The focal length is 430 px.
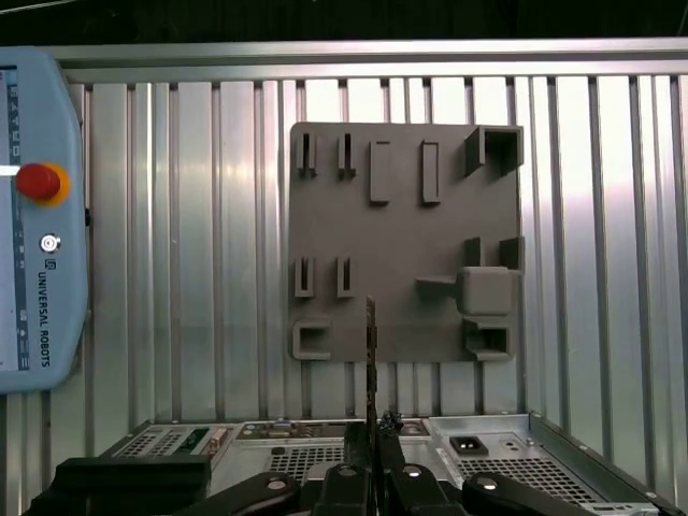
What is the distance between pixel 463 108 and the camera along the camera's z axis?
0.40 m

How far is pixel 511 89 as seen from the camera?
403 mm

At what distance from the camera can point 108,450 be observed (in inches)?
12.29

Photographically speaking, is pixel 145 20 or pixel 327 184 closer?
pixel 327 184

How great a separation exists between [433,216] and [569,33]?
3.723 feet

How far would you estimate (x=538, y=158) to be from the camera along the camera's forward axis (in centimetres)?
39.7

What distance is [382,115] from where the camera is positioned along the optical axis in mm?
395

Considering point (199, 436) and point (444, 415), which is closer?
point (199, 436)

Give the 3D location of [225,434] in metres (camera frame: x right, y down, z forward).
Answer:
(-0.096, 0.140, 0.346)

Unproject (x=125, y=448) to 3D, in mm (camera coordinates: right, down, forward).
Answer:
(-164, 140, 320)

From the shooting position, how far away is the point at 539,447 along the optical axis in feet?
1.12

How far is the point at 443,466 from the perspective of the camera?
284mm

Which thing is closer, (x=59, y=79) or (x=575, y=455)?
(x=575, y=455)

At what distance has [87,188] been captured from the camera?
0.39 metres

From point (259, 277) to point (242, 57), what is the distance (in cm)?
20.7

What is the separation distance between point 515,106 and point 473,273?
231mm

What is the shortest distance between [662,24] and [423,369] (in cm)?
139.8

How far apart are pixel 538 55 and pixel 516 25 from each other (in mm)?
936

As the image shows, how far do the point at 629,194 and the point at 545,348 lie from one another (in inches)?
6.54

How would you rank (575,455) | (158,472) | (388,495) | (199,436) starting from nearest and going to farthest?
(388,495) → (158,472) → (575,455) → (199,436)

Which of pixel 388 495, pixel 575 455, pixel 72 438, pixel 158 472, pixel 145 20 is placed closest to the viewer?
pixel 388 495

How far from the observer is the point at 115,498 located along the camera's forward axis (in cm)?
23.7

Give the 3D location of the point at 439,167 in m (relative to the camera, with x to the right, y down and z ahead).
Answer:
(0.086, -0.086, 0.377)
